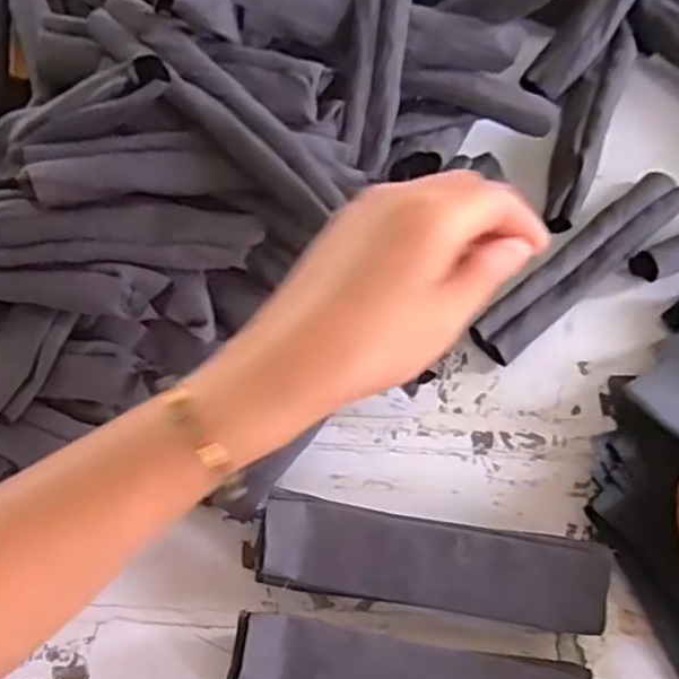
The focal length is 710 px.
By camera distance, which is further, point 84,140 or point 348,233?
point 84,140

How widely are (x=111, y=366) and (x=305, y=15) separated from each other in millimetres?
242

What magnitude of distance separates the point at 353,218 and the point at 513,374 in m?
0.237

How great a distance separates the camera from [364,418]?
0.468m

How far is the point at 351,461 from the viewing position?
17.77 inches

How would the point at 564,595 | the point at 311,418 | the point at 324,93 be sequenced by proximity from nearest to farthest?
the point at 311,418, the point at 564,595, the point at 324,93

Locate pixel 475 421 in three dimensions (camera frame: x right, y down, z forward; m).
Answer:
(0.084, 0.057, 0.477)

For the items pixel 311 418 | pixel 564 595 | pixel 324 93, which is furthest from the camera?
pixel 324 93

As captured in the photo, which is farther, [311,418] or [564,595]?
[564,595]

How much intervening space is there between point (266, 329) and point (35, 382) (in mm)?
175

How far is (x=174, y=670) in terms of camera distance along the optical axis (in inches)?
14.57

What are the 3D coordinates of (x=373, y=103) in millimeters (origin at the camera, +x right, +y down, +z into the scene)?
(15, -136, 489)

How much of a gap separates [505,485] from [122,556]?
0.855ft

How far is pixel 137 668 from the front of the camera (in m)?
0.367

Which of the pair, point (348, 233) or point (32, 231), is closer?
point (348, 233)

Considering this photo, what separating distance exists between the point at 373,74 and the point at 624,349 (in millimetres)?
236

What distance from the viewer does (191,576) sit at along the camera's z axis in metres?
0.402

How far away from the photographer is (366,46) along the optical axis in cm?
48.2

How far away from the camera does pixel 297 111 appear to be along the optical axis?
1.504ft

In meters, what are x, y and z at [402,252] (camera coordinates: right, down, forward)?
(0.021, -0.030, 0.293)

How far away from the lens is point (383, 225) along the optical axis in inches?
11.65

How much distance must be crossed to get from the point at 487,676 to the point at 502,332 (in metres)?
0.224

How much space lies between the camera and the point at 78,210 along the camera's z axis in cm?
39.9
